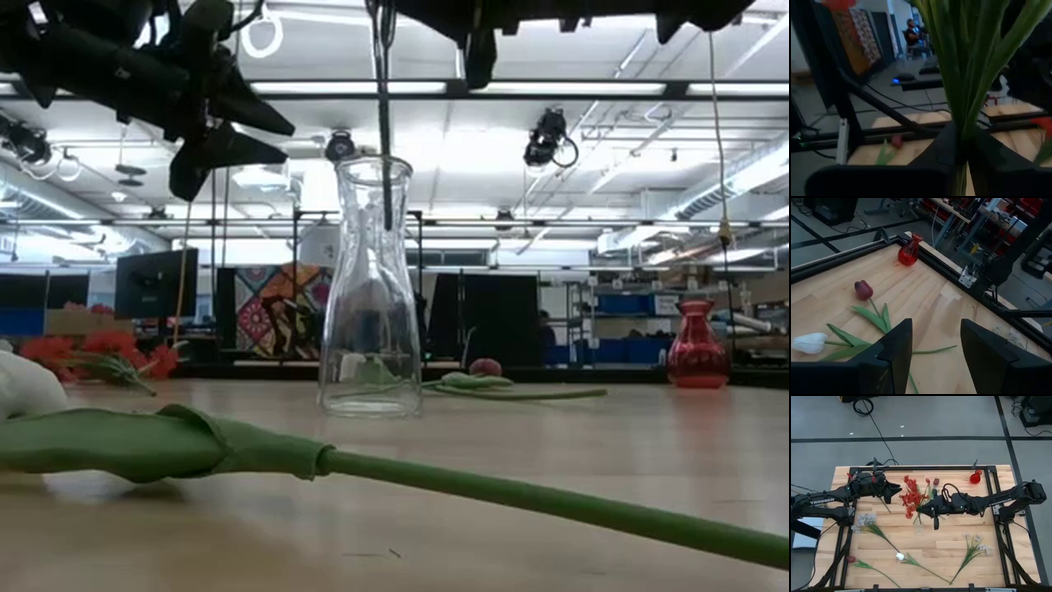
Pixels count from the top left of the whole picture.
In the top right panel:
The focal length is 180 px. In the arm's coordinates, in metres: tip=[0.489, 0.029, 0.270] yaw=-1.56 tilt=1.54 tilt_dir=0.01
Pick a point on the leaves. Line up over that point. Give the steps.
Leaves: at (968, 49)
Where the gripper would land: (962, 129)
Offset right in the image ≈ 0.007 m
Offset up in the image ≈ 0.000 m
Image right, in the arm's axes = (cos(yaw), sin(yaw)) = (cos(-1.56), sin(-1.56)) = (0.011, -1.000)
Image up, in the arm's axes = (-sin(yaw), cos(yaw)) = (1.000, 0.011)
Move = offset right × image right + offset up × image up = 0.007 × (0.011, -1.000) + 0.000 × (1.000, 0.011) = (0.000, -0.007) m
Target = tip + move = (0.489, 0.029) + (0.000, -0.007) = (0.489, 0.022) m
Length of the move = √(0.000² + (-0.007)²) = 0.007 m
Already lined up (within 0.02 m)? 0.007 < 0.02, so yes
